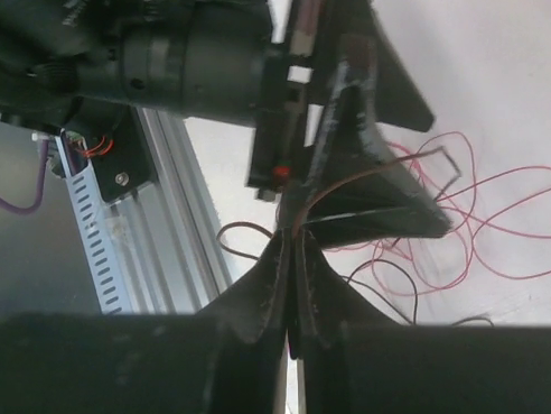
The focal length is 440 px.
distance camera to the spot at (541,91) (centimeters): 33.8
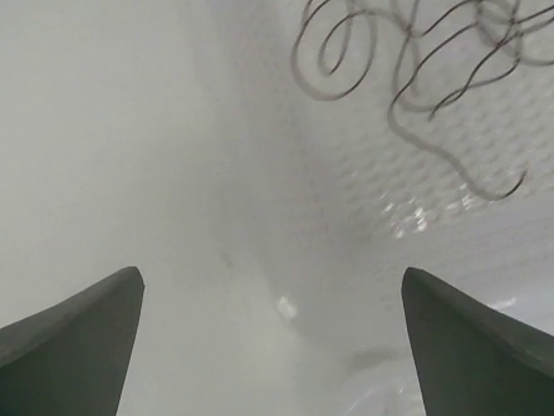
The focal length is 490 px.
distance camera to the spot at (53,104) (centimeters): 39.8
